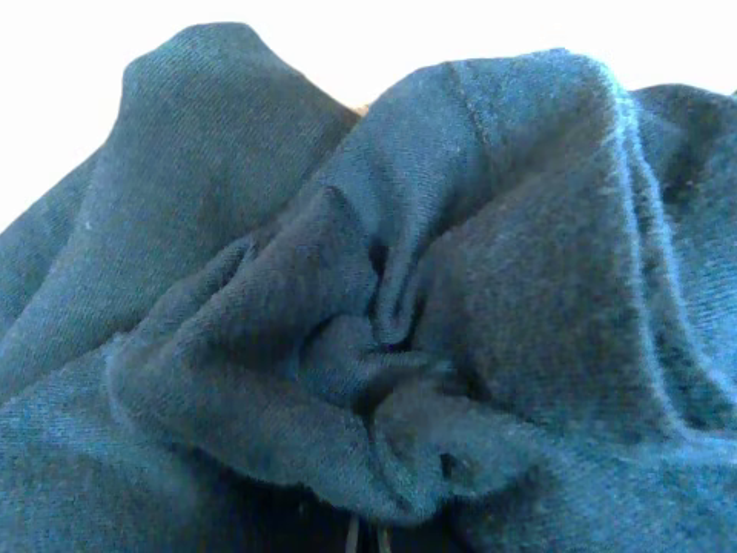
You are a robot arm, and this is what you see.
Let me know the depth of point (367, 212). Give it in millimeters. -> Approx. 96 millimeters
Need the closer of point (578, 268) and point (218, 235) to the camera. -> Point (578, 268)
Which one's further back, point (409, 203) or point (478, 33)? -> Point (478, 33)
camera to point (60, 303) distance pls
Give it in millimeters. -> Approx. 100 millimeters
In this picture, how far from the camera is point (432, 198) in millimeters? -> Approx. 93 millimeters
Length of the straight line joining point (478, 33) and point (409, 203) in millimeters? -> Approx. 73 millimeters
